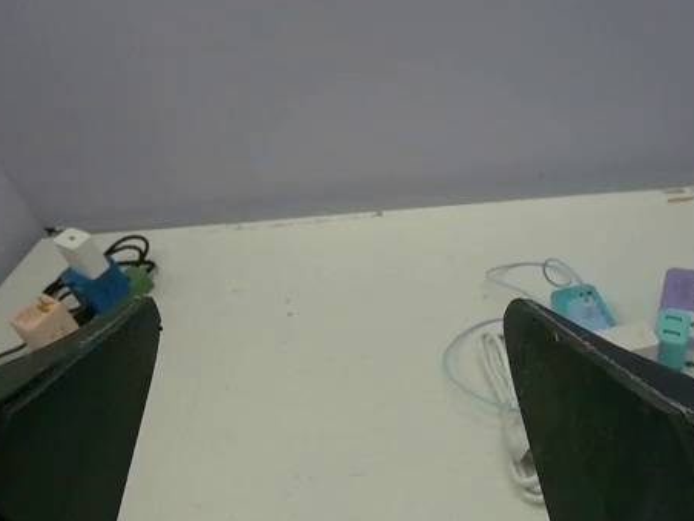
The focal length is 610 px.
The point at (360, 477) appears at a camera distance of 0.59 m.
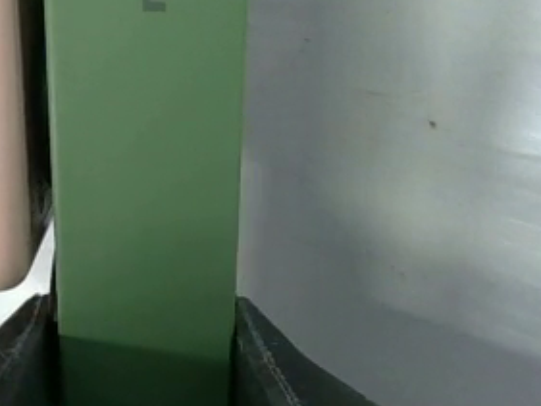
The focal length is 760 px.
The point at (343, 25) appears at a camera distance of 0.15 m.
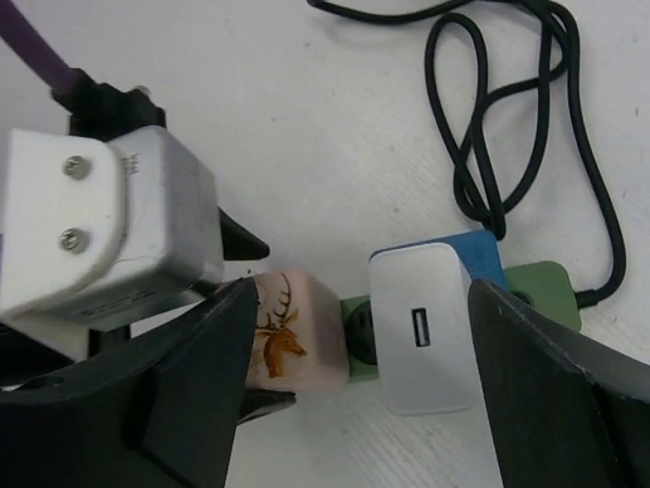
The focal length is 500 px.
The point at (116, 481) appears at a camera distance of 0.07 m.
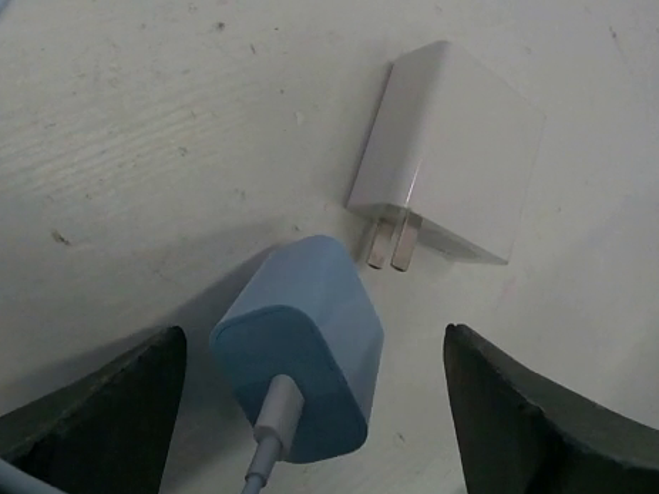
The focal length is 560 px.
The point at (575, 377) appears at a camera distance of 0.25 m.
